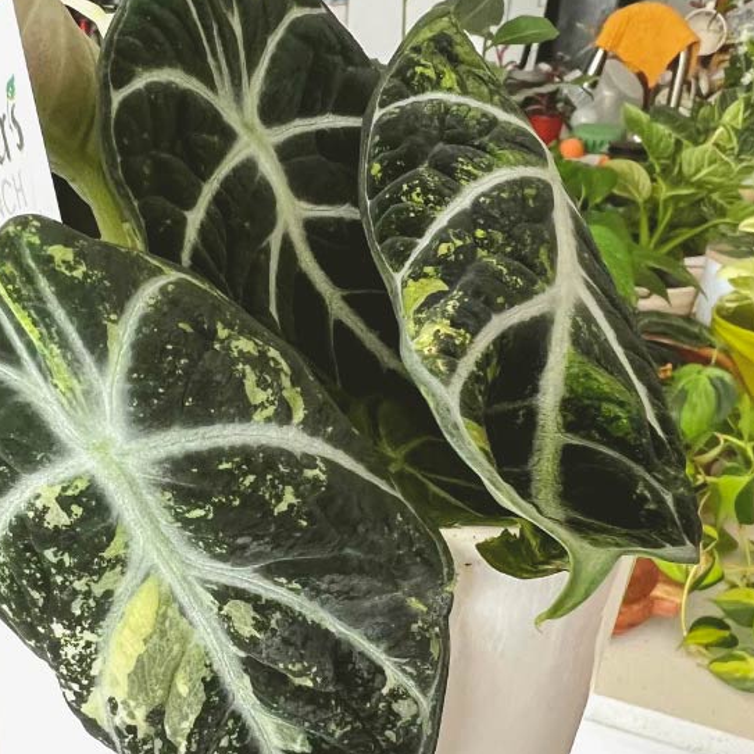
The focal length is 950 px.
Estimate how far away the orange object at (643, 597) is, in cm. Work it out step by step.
Endpoints: (645, 559), (619, 635)
Actual size ≈ 5.8 cm
Apparent size = √((645 - 619)² + (635 - 559)²) = 80 px
Distance = focal length · actual size / apparent size = 950 · 5.8 / 80 = 68.9 cm
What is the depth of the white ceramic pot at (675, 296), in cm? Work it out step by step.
Endpoints: (638, 307), (706, 256)
Actual size ≈ 7.7 cm
Apparent size = √((706 - 638)² + (307 - 256)²) = 85 px
Distance = focal length · actual size / apparent size = 950 · 7.7 / 85 = 86.1 cm
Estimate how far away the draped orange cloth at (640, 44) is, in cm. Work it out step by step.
Endpoints: (614, 11), (675, 59)
Actual size ≈ 12.2 cm
Apparent size = √((675 - 614)² + (59 - 11)²) = 78 px
Distance = focal length · actual size / apparent size = 950 · 12.2 / 78 = 148.6 cm
